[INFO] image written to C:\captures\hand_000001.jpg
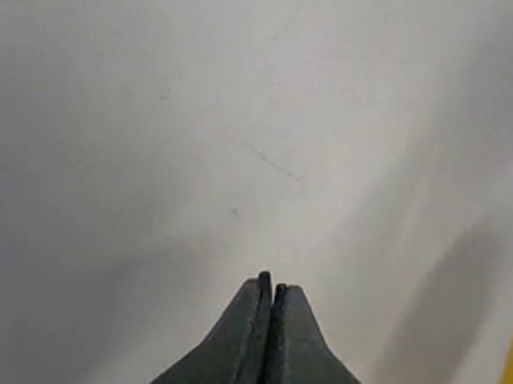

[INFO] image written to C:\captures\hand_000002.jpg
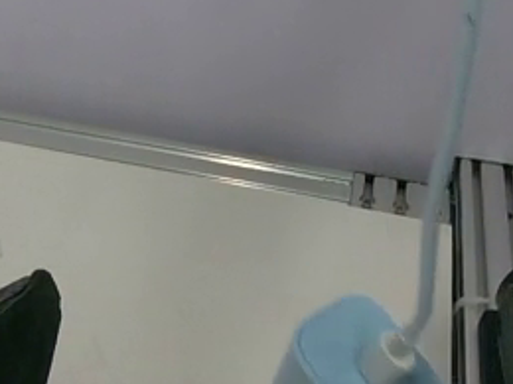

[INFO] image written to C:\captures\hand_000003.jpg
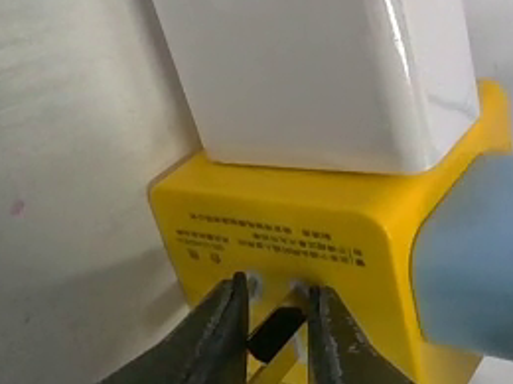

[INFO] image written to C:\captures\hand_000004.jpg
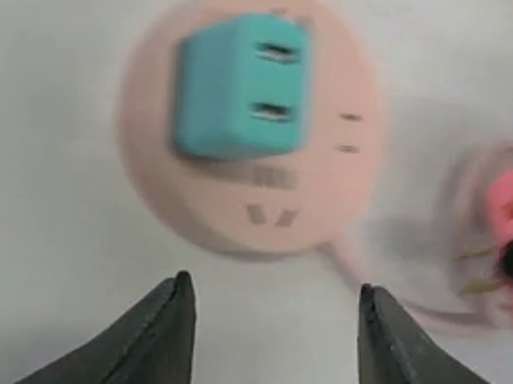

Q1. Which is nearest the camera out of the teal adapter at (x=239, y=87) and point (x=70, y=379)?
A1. Point (x=70, y=379) is nearer the lens.

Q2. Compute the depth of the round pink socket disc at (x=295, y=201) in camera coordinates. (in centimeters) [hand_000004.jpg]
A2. Somewhere near 28.9 cm.

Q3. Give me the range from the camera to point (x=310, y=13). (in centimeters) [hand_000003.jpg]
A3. Point (x=310, y=13) sits about 13.3 cm away.

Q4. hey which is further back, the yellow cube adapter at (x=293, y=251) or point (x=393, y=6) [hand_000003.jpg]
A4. The yellow cube adapter at (x=293, y=251) lies farther out.

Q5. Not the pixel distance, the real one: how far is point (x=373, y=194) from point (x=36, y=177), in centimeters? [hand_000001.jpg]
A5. Straight line: 10.8 cm.

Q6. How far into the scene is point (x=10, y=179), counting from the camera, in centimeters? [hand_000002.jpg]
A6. Roughly 63.6 cm.

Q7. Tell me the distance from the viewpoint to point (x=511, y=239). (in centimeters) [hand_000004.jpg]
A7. Around 24.1 cm.

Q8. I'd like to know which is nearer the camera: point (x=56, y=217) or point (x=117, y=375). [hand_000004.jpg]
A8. Point (x=117, y=375), it seems.

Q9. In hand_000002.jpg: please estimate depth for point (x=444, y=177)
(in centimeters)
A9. Estimated at 67.6 cm.

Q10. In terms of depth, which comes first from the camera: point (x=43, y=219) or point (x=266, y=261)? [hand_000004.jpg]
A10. Point (x=43, y=219) is nearer.

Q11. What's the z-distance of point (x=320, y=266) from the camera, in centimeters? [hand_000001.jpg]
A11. Point (x=320, y=266) sits about 22.6 cm away.

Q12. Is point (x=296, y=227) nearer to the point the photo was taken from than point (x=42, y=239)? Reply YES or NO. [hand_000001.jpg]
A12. NO

